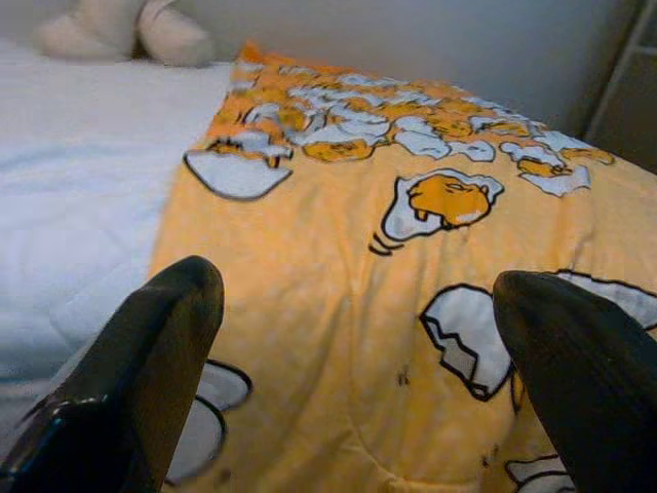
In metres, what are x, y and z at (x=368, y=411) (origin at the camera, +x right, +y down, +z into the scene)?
(0.039, 0.172, 0.424)

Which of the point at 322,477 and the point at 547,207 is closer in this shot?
the point at 322,477

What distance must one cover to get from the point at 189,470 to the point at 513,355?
1.413 feet

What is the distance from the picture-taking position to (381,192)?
0.55m

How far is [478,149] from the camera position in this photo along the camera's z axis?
2.542 feet

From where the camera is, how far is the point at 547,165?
0.75 m

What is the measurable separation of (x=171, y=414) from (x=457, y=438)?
0.45 m

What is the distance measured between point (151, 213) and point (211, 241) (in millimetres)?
95

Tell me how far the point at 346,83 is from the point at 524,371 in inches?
48.98

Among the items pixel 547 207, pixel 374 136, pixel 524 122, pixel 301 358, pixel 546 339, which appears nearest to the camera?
pixel 546 339

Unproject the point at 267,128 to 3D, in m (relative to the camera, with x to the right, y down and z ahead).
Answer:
(-0.109, -0.201, 0.740)

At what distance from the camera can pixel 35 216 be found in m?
0.45

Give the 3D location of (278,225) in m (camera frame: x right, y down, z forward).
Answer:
(-0.055, -0.019, 0.460)

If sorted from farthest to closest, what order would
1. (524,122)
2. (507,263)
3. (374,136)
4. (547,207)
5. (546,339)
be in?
1. (524,122)
2. (374,136)
3. (547,207)
4. (507,263)
5. (546,339)

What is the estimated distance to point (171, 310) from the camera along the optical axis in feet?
0.24

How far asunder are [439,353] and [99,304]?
1.096ft

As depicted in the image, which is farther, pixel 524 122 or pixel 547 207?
pixel 524 122

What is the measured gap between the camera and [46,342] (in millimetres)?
374

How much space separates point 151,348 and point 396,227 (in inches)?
17.32

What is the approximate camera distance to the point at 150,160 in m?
0.60

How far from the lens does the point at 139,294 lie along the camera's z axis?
77mm

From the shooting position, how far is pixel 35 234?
1.403 feet

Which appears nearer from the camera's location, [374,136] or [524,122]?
[374,136]
